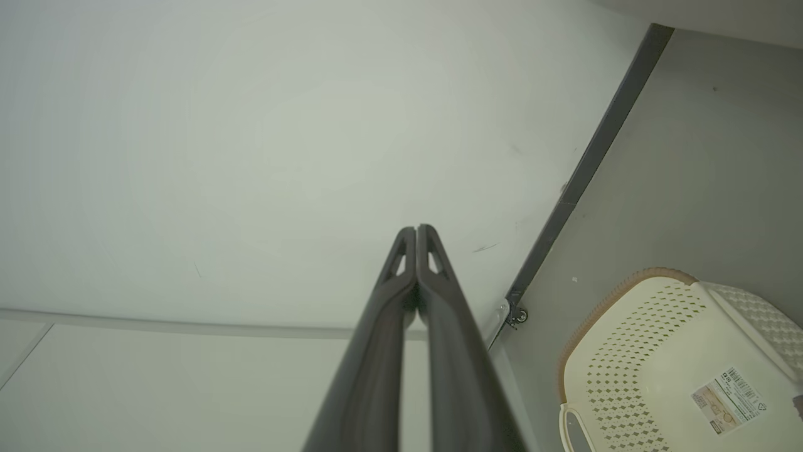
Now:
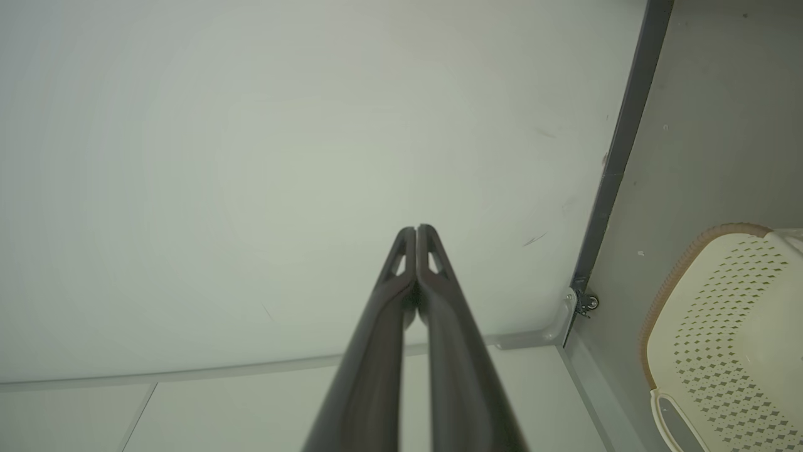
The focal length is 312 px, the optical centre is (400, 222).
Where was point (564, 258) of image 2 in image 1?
[506, 271]
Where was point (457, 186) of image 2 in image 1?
[426, 181]
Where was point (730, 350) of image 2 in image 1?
[634, 379]
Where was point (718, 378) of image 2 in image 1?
[619, 402]
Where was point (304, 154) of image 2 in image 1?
[277, 111]
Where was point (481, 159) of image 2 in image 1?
[454, 161]
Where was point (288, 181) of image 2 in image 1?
[252, 134]
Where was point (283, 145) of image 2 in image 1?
[256, 95]
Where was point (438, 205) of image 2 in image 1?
[403, 196]
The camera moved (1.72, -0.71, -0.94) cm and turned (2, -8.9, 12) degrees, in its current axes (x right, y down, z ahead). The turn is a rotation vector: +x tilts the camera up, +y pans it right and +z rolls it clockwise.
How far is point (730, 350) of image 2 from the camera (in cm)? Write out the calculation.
In image 1: (634, 379)
Lens distortion: too large to triangulate
Depth by eye: about 41.5 cm
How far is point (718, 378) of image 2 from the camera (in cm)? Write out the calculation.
In image 1: (619, 402)
Lens distortion: too large to triangulate
Depth by eye: about 40.6 cm
